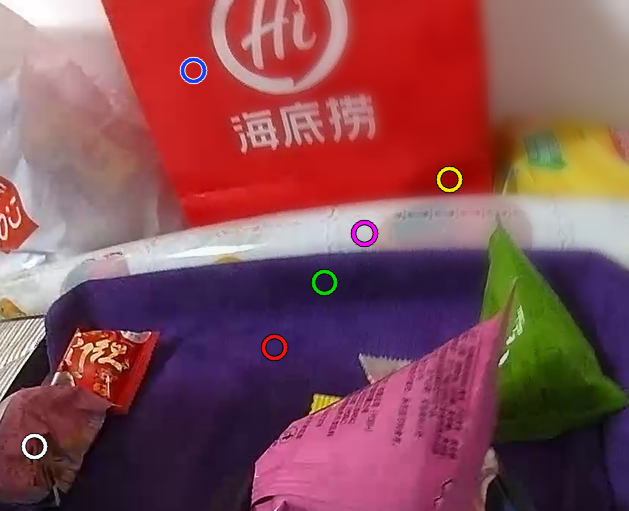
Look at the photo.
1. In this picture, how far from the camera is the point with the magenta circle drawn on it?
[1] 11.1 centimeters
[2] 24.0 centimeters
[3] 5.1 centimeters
2
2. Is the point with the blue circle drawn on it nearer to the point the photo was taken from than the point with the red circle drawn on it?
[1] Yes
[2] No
2
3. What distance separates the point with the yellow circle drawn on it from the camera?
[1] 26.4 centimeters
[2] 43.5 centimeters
1
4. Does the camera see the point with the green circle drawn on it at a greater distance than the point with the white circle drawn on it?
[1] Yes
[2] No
1
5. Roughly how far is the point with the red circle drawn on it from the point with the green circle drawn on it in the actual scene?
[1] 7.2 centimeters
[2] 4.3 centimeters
2
